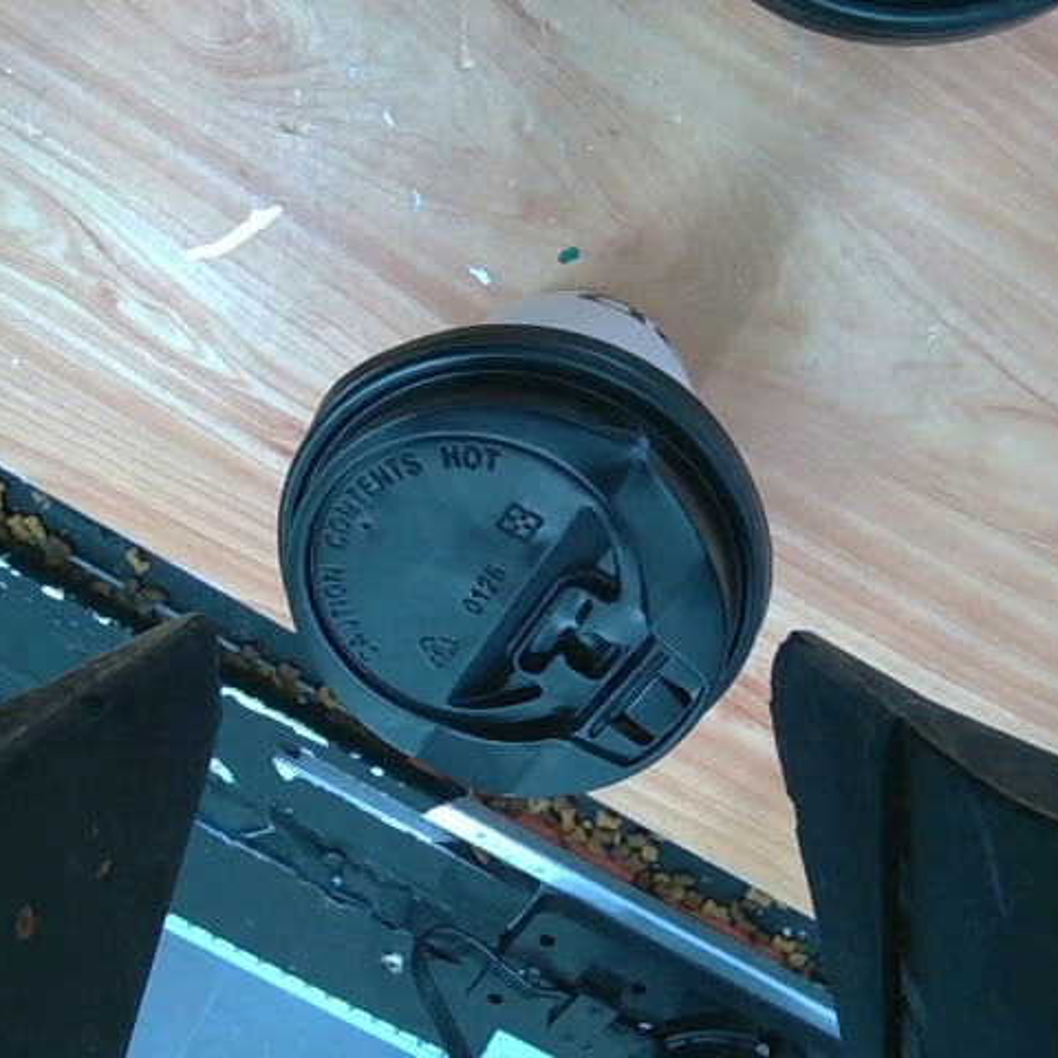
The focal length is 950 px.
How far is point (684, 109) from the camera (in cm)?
23.7
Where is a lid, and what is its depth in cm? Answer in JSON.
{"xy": [523, 523], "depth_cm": 15.6}
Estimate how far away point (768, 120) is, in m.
0.235
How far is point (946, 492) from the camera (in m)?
0.268
